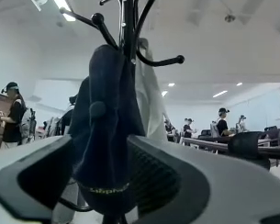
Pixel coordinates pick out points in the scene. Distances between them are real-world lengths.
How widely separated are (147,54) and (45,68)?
3.651 meters

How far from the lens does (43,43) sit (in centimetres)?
284.4

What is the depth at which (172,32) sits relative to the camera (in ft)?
9.998

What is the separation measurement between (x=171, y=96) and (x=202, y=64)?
2.529m

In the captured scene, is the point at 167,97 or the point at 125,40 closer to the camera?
the point at 125,40

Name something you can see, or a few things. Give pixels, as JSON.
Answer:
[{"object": "bag", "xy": [105, 114]}]

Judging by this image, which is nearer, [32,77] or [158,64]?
[158,64]

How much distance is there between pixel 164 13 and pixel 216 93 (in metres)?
4.043

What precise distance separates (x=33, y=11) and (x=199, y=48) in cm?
381.6

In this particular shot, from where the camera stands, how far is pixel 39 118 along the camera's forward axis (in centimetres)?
317.5

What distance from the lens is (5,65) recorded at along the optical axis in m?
1.854

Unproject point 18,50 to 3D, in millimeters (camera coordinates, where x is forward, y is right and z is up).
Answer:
(2096, -2672, 1234)

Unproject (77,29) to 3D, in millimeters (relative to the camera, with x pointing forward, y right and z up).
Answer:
(2588, -1390, 1879)

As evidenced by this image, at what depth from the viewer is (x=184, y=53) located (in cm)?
307.5

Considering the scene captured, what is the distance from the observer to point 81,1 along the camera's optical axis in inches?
74.83

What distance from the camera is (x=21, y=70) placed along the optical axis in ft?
7.657

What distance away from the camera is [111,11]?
2309mm

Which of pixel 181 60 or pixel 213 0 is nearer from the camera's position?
pixel 181 60
